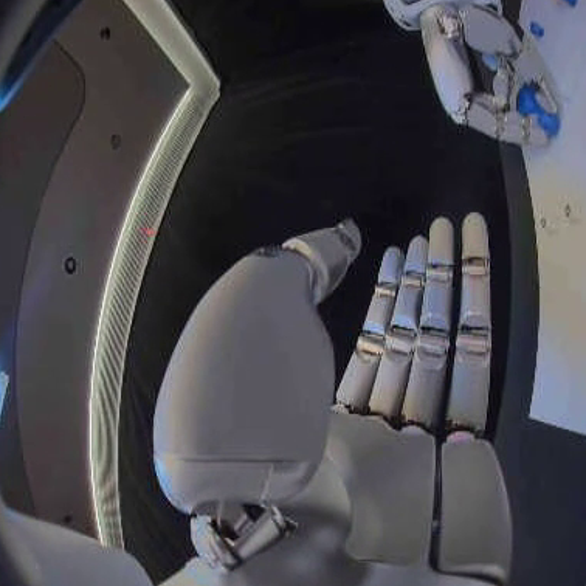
Distance of pixel (349, 135) from camera < 30 in? (Y/N)
Answer:
Y.
Where along the depth axis is pixel (194, 135), counting from the camera (inches)? Reply in plain English.
Answer:
By my estimate, pixel (194, 135) is 48.6 in from the camera.
Is distance camera to pixel (323, 210) smaller than 10 in? (Y/N)
Answer:
N.
If I drew a straight line from pixel (194, 135) to pixel (357, 183), how long would it be (inches)? Reply in plain English.
Answer:
Going straight from pixel (194, 135) to pixel (357, 183) covers 50.2 in.
